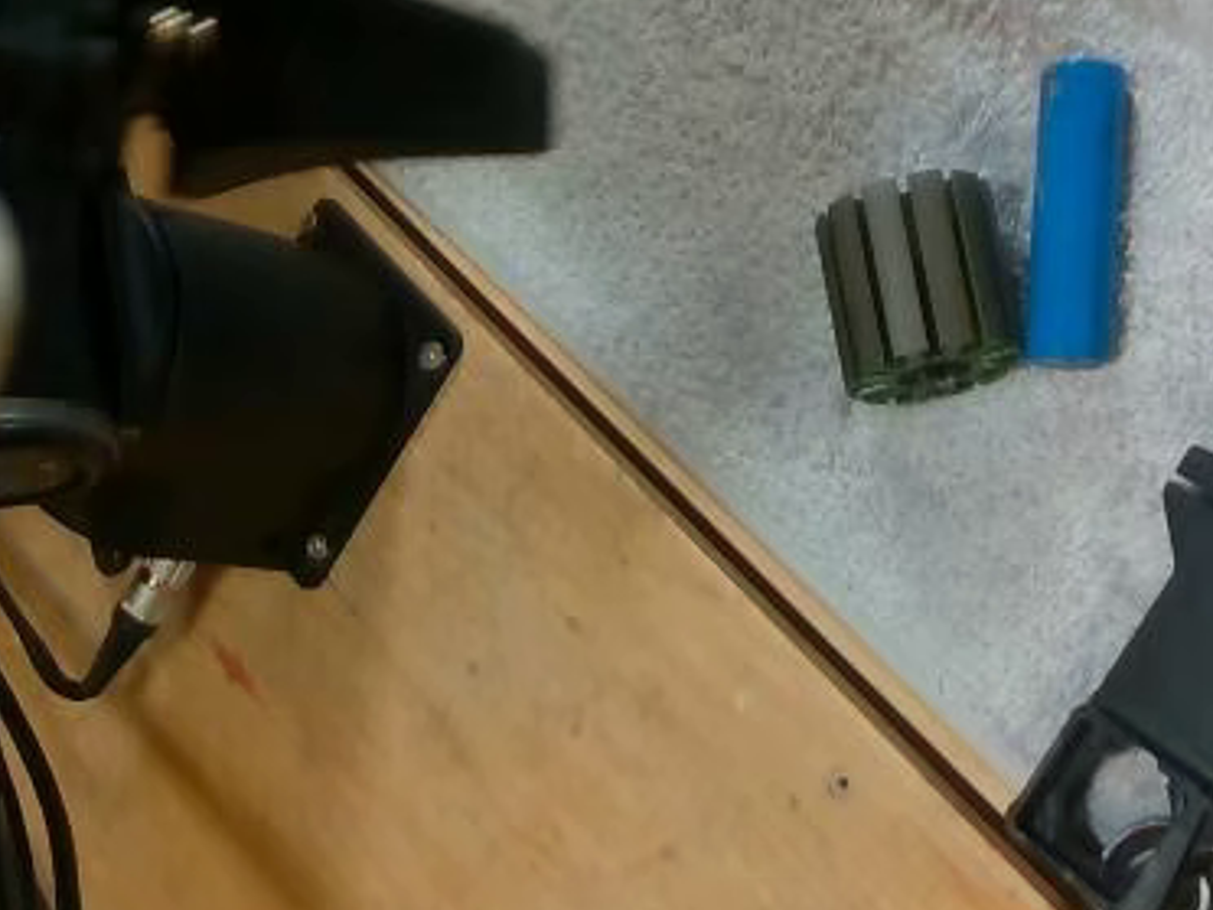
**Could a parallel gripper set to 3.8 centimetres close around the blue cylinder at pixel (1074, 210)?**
Yep

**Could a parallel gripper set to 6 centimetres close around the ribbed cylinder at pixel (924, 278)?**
Yep

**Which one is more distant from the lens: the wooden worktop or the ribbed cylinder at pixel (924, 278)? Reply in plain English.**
I think the wooden worktop.

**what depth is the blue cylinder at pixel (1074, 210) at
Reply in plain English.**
About 42.8 centimetres.

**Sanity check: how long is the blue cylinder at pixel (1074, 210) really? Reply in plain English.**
Approximately 6.5 centimetres.

